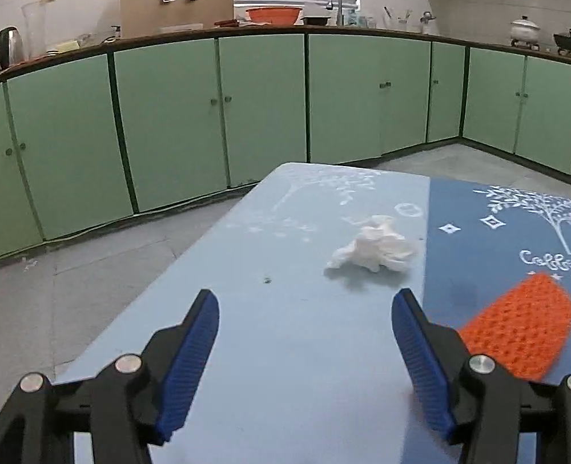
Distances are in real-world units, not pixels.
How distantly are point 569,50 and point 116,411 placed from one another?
2.648 m

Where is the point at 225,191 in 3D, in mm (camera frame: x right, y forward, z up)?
(-278, 1611, 186)

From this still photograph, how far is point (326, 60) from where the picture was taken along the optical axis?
5.103 feet

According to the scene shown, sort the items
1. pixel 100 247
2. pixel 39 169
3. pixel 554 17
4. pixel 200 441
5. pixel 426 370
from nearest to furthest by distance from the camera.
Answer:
pixel 426 370
pixel 200 441
pixel 39 169
pixel 100 247
pixel 554 17

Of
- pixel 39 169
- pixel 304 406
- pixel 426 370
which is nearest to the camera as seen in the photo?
pixel 426 370

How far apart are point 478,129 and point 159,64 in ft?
7.054

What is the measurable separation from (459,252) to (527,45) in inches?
98.08

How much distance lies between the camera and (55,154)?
1.145 meters

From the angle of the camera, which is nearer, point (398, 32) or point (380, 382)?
point (380, 382)

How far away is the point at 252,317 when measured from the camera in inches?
10.45

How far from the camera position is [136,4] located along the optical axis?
47.84 inches

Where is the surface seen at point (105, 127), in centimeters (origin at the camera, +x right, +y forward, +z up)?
(-71.5, 121.0, 39.8)

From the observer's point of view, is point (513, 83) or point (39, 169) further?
point (513, 83)

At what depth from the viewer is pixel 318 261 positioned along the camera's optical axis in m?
0.324

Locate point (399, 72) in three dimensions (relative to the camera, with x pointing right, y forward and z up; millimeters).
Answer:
(652, 1804, 920)

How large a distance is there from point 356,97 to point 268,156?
57.8cm

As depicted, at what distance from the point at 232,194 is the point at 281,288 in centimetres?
138.2

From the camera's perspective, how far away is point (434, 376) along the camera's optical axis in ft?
0.244

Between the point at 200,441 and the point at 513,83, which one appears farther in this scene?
the point at 513,83

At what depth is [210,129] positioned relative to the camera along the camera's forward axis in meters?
1.441

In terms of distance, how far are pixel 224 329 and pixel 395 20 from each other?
8.914 feet

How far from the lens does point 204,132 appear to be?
1.435 m

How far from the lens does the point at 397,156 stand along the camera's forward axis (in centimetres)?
211.2
